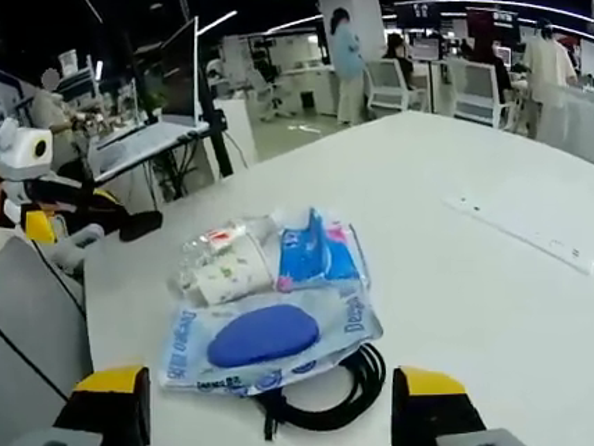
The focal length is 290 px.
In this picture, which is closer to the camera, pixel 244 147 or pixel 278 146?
pixel 244 147

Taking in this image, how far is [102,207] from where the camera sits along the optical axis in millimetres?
345

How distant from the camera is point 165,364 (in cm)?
24.4

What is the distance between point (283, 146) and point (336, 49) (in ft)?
4.71

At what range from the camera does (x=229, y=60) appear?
15.199 feet

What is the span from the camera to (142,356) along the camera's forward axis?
0.916 ft

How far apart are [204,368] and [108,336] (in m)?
0.17

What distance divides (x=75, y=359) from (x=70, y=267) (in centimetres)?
52.3

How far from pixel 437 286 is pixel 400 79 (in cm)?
269.0

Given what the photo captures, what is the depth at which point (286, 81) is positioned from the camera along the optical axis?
4453 millimetres

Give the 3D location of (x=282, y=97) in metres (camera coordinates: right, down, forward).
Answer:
(-0.199, -2.049, 4.494)

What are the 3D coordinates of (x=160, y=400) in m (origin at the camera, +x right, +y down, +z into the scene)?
(-0.133, 0.178, 0.230)

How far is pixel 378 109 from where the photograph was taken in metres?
2.84

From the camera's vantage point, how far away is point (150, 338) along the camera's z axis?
0.30 m

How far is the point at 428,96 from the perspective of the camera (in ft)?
9.65

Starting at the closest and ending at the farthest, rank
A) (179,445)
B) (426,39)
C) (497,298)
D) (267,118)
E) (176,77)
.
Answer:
(179,445), (497,298), (176,77), (426,39), (267,118)

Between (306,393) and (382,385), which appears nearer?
(382,385)

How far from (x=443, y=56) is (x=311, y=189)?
10.899 ft

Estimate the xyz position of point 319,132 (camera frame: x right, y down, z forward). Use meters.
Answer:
(0.296, -1.109, 3.487)

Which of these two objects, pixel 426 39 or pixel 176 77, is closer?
pixel 176 77

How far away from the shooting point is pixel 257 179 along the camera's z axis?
0.65 meters

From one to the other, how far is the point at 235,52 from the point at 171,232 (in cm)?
522.8

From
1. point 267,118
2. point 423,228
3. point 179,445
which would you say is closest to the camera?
point 179,445
